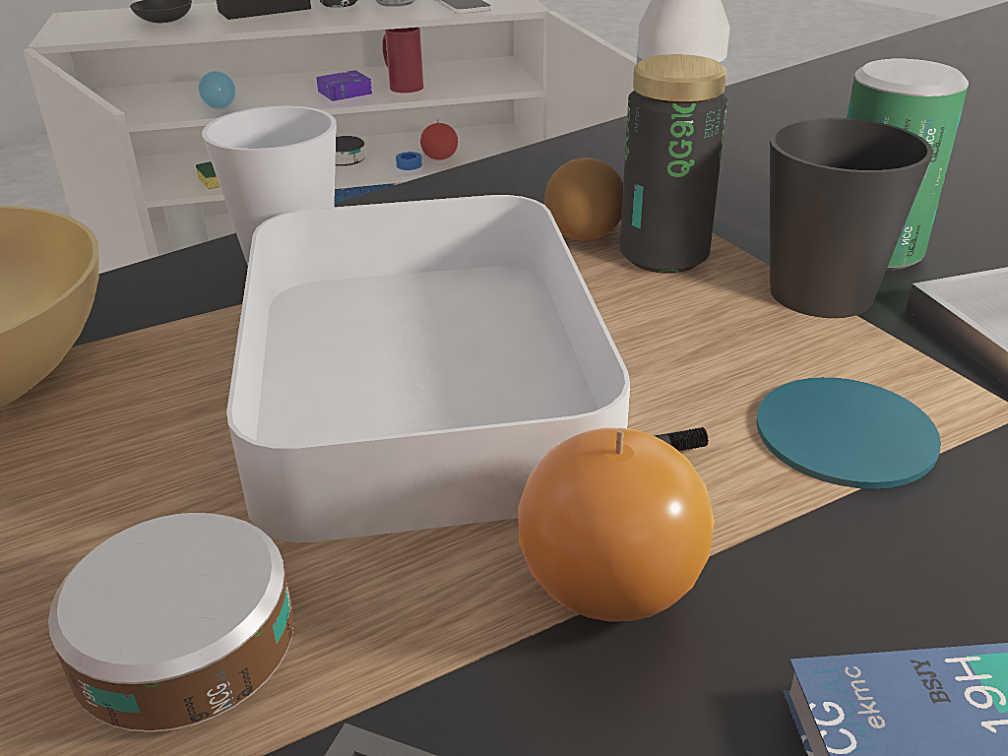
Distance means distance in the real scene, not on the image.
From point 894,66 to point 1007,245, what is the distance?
15.9cm

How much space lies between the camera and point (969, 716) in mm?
321

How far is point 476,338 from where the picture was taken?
1.833 feet

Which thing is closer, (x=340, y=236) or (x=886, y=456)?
(x=886, y=456)

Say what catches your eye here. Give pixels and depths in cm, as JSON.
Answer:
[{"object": "ball", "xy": [585, 199], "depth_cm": 63.4}, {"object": "bin", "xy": [411, 362], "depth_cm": 53.8}]

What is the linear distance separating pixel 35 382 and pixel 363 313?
7.32 inches

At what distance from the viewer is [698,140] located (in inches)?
22.60

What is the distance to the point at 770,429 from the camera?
0.479 meters

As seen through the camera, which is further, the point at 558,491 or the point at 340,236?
the point at 340,236

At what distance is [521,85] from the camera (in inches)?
73.01

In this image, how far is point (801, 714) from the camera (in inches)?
13.35

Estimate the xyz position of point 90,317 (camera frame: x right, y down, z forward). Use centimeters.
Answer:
(-25.9, -3.8, 59.4)

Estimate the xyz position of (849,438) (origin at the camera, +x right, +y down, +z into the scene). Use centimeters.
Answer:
(17.1, 3.0, 47.2)

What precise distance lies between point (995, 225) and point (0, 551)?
2.166 ft

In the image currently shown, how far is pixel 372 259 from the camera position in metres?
0.619

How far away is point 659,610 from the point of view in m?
0.361

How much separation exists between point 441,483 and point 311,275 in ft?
0.826

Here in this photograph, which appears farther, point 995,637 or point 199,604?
point 995,637
